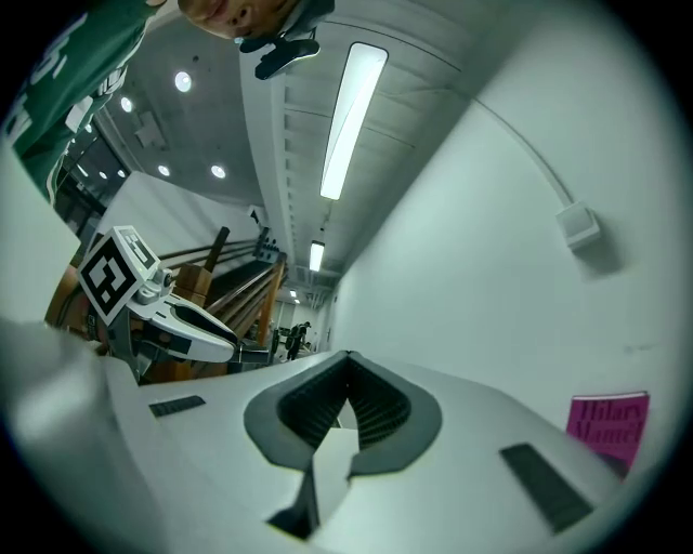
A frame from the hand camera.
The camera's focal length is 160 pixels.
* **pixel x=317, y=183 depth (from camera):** 1.67 m
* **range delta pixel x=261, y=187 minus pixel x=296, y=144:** 0.31 m
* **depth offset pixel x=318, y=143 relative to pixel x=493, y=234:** 0.81 m
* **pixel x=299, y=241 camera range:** 2.98 m
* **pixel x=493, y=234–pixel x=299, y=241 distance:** 2.96 m
